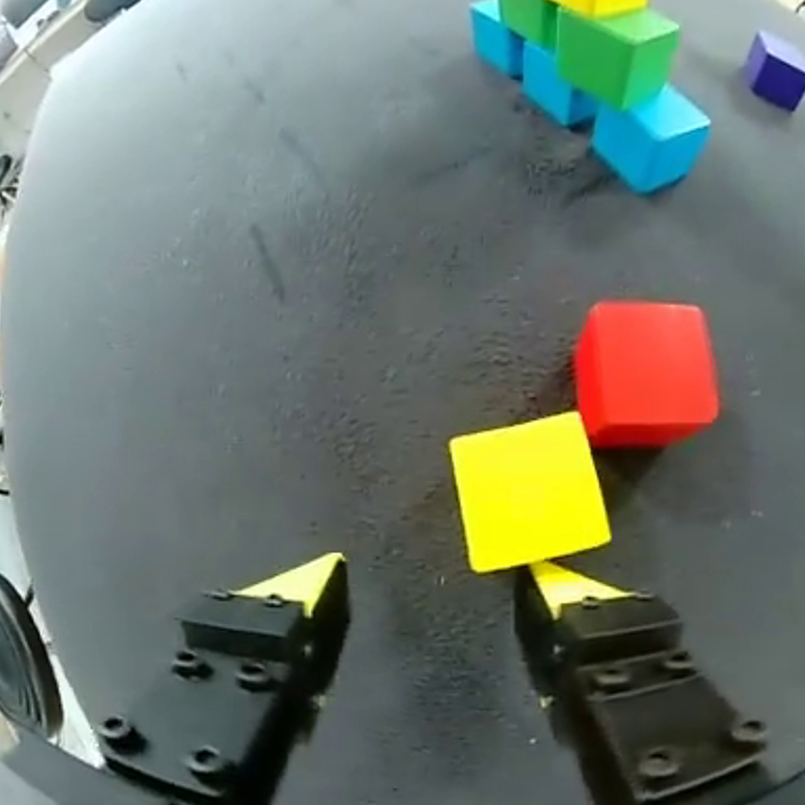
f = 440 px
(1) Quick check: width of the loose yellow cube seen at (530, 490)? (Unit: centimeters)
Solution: about 3.2 centimeters
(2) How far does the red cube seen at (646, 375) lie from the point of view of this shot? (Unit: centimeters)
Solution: about 9.7 centimeters
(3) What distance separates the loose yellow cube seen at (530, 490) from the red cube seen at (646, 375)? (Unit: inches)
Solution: about 1.5 inches
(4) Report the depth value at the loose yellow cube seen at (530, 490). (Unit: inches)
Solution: about 3.7 inches
